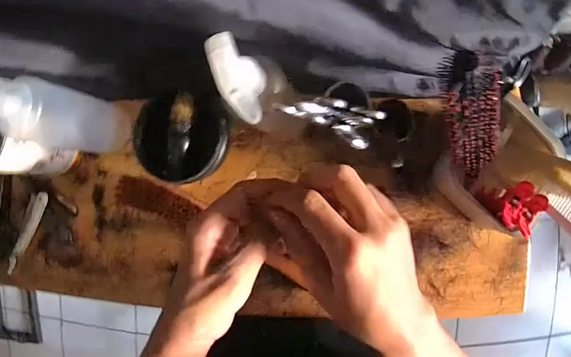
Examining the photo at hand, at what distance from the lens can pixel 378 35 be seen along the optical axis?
280 mm

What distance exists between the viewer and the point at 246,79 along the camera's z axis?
0.823 ft

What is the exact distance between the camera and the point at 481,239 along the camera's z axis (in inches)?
14.88

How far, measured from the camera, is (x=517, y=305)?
369 mm

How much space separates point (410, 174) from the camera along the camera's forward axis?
1.280ft

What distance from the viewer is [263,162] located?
418 mm

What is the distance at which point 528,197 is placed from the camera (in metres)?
0.274

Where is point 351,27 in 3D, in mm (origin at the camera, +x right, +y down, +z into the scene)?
(52, -104, 267)

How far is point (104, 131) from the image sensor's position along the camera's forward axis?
43.3cm

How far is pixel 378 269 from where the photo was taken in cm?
23.1

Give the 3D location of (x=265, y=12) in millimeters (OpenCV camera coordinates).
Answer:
(-7, -103, 236)

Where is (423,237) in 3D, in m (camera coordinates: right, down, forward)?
(0.143, 0.056, 0.385)
